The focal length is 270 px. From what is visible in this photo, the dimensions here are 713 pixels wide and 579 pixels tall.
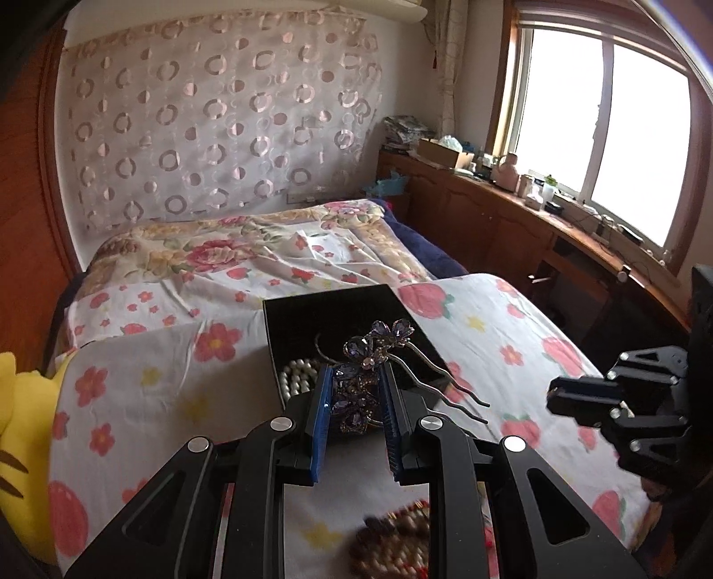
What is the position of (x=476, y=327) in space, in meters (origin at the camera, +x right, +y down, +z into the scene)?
(0.157, 0.032, 0.334)

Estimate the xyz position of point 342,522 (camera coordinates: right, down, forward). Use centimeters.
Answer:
(-0.9, 15.6, 14.9)

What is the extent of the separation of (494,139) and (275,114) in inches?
59.59

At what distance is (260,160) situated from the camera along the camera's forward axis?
1.63 meters

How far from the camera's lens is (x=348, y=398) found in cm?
12.2

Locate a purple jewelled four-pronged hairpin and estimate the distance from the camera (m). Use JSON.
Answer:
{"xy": [370, 352], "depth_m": 0.135}

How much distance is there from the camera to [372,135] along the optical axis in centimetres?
185.7

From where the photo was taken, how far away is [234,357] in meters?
0.25

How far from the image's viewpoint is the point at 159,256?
813mm

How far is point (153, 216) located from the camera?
1450 millimetres

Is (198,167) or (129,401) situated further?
(198,167)

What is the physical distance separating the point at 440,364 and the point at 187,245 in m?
1.07

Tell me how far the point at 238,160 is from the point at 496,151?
5.899 ft

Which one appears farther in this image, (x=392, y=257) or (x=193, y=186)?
(x=193, y=186)

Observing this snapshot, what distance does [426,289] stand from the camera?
0.39m

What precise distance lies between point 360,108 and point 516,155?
1.16 m

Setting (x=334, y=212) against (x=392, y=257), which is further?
(x=334, y=212)

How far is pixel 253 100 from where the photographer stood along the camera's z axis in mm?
1332
